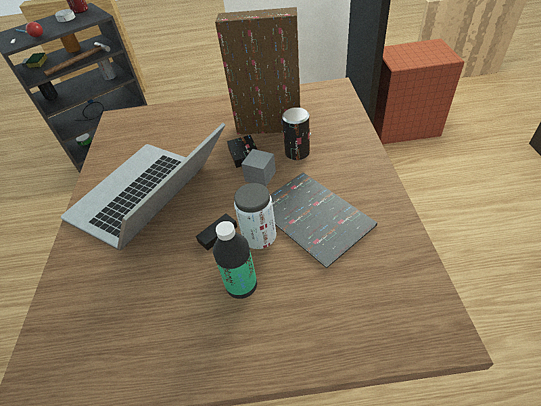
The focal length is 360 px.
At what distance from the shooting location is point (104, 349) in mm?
651

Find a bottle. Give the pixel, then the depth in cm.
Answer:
(234, 261), 60.3 cm

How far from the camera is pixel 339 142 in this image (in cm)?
98.2

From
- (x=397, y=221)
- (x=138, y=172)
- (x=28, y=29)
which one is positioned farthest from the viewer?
(x=28, y=29)

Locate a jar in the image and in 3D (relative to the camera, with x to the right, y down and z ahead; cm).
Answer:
(255, 215), at (-2.7, 2.4, 68.3)

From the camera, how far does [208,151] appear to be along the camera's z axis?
0.86 m

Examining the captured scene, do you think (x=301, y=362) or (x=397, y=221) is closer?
(x=301, y=362)

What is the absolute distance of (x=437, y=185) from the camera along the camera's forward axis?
195.1 centimetres

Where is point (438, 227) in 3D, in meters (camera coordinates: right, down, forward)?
(0.819, 0.117, 1.766)

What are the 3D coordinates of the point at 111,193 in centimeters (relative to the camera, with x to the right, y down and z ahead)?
(-39.9, -2.3, 90.9)

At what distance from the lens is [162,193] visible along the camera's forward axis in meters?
0.75

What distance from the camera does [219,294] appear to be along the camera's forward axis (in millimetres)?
704

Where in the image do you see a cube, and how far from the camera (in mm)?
[259,167], 854 mm

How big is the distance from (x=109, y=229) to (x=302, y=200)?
0.45m

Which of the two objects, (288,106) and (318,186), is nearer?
(318,186)

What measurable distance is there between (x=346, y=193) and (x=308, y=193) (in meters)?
0.09

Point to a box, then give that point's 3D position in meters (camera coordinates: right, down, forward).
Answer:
(241, 149), at (-0.078, -0.142, 0.957)

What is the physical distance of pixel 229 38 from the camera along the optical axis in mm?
844

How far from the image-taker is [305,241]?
0.76 metres

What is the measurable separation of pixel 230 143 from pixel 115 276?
0.44 metres

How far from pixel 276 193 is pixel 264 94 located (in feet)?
0.91
